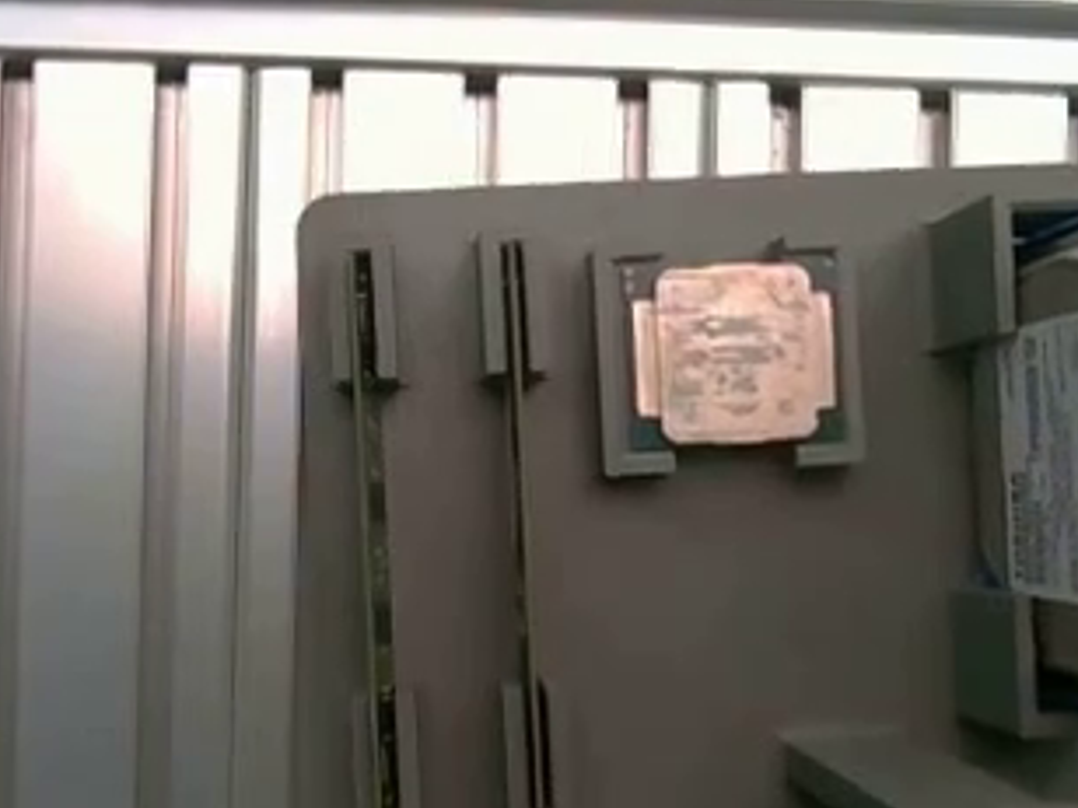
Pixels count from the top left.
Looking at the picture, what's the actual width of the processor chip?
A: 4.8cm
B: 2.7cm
A
